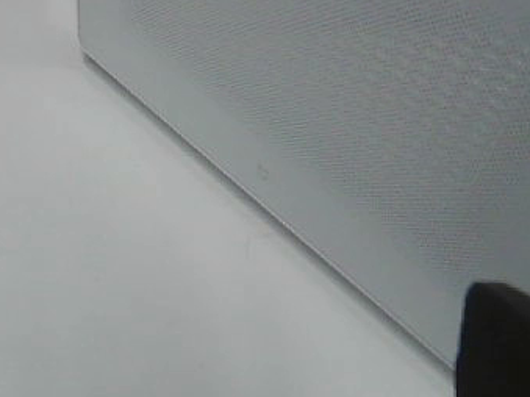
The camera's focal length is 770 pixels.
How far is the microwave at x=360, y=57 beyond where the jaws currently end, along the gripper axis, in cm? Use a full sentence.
Depth-wise, along the approach, the microwave at x=360, y=57 lies in front of the fingers by 23.1 centimetres.
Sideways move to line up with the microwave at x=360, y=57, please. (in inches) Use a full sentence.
The horizontal offset in the image from the tool tip to the microwave at x=360, y=57 is 3.7 inches to the right.
